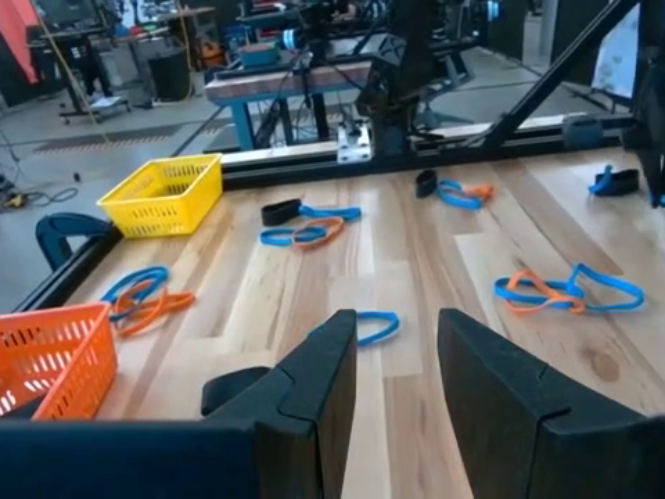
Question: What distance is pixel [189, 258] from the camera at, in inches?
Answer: 20.5 inches

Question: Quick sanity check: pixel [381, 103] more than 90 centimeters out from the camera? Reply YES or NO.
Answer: NO

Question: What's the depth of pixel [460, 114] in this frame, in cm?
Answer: 324.7 centimeters

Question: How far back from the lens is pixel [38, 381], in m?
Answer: 0.372 meters

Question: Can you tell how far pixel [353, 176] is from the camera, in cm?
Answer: 66.4 centimeters

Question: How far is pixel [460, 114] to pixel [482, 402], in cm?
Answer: 345.5 centimeters

